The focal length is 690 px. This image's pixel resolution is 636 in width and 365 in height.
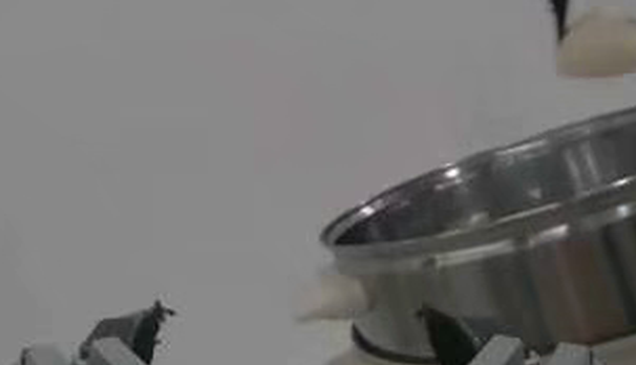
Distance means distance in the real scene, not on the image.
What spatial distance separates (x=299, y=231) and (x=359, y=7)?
0.865 feet

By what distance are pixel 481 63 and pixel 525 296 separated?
20.51 inches

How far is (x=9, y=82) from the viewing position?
69.2 cm

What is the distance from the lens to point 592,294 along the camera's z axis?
0.35 m

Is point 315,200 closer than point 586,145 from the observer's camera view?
No

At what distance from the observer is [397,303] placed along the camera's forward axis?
1.319 ft

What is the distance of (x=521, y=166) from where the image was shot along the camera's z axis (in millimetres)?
584

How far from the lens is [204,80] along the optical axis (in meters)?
0.74

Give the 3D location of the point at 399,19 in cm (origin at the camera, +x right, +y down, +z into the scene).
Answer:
(9.2, -18.7, 80.1)

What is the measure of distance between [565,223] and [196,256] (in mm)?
483

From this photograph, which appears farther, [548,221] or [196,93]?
[196,93]

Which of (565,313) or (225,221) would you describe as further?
(225,221)

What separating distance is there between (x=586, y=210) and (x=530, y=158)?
246 mm

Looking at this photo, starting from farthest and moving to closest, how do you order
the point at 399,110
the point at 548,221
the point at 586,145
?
the point at 399,110
the point at 586,145
the point at 548,221

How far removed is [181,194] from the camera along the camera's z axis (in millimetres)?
744

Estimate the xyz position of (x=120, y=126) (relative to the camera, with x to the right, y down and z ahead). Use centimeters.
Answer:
(-21.2, -5.9, 72.4)

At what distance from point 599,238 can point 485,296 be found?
0.204ft

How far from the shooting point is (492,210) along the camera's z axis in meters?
0.59

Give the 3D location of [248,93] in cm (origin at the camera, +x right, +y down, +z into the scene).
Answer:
(-7.8, -9.8, 75.8)

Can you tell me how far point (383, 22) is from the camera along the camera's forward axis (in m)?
0.80

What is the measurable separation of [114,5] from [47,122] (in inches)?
5.66

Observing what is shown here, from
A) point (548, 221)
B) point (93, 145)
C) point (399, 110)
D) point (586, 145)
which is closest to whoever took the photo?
point (548, 221)

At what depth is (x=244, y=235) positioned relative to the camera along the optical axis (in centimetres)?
76.5
